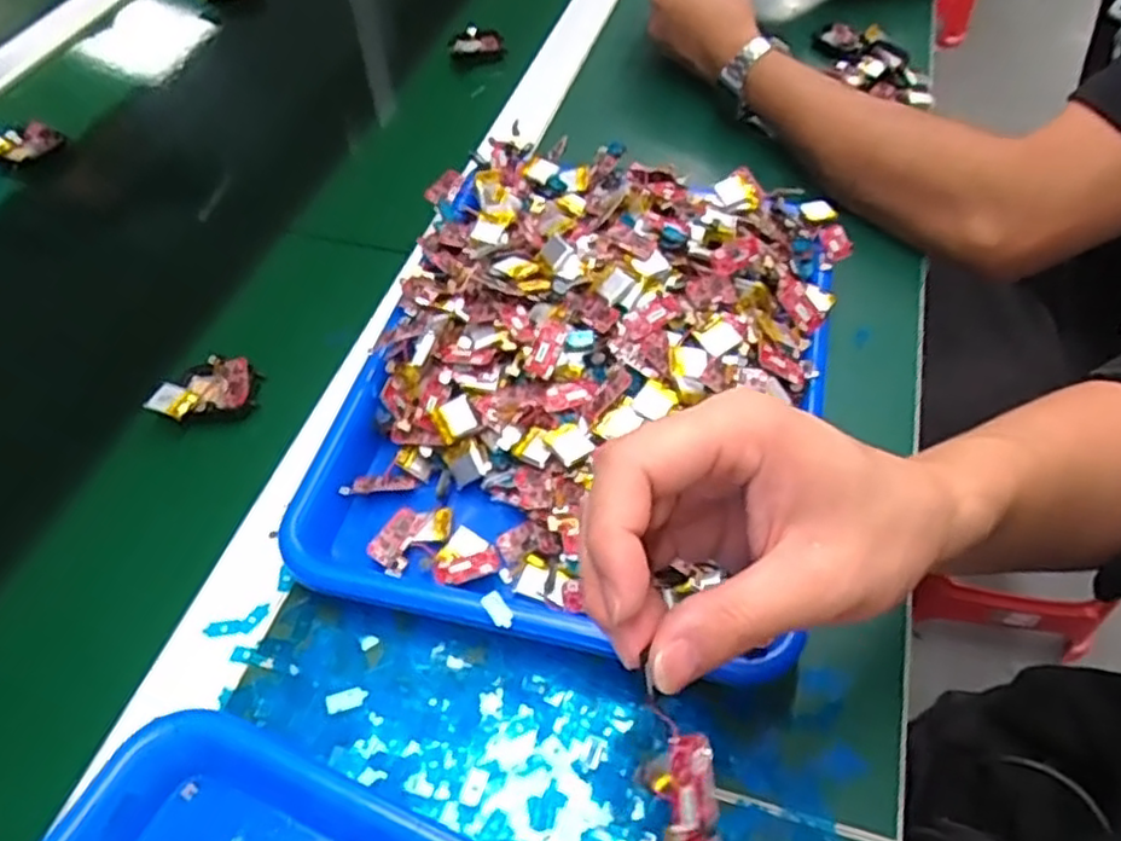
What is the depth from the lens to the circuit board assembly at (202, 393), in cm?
46.2
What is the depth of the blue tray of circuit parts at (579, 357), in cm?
45.2
